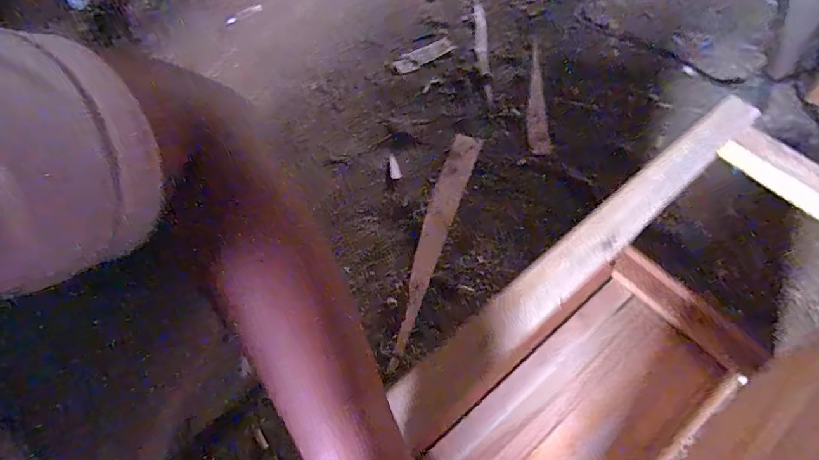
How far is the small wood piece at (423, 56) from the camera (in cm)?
100.9
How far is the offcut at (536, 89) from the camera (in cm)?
90.6
